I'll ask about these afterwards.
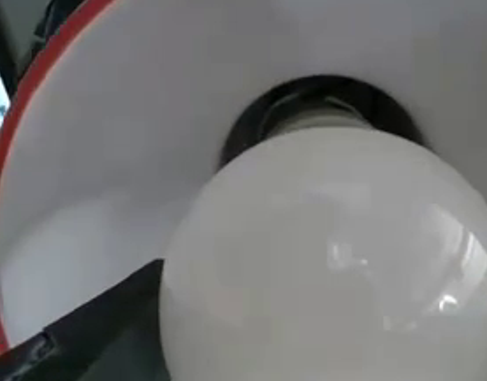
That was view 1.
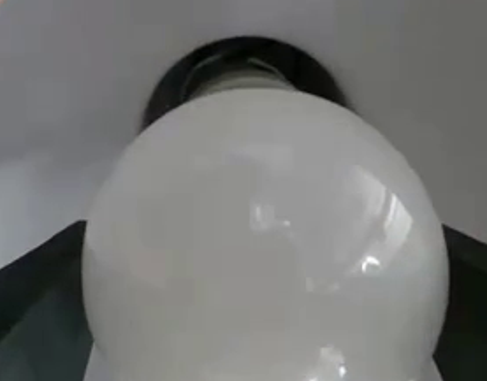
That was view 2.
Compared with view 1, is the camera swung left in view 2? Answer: no
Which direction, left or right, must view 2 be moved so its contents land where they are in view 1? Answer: right
